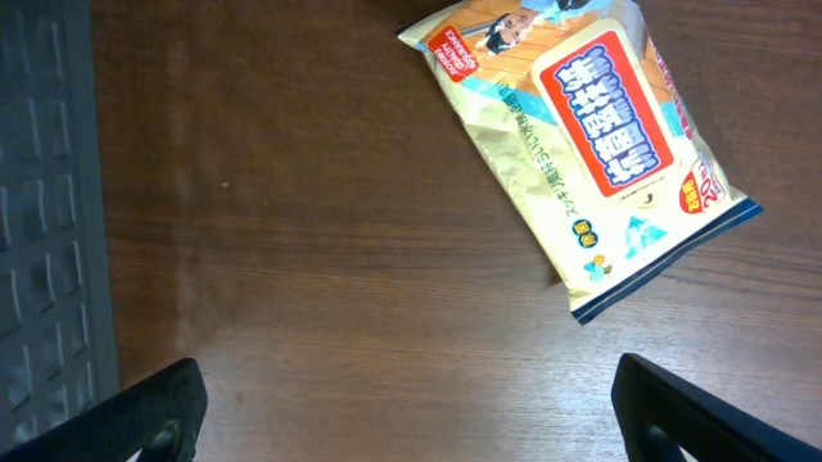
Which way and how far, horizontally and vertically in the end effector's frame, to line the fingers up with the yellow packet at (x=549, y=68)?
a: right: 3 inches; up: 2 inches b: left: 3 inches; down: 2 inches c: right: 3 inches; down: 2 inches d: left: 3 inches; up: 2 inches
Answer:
a
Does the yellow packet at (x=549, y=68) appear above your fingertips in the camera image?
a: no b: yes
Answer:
b
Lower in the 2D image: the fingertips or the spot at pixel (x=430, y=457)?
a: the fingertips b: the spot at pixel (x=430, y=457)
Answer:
b
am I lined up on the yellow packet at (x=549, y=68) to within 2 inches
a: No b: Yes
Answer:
a
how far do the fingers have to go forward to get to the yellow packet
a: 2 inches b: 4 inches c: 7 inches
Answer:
c
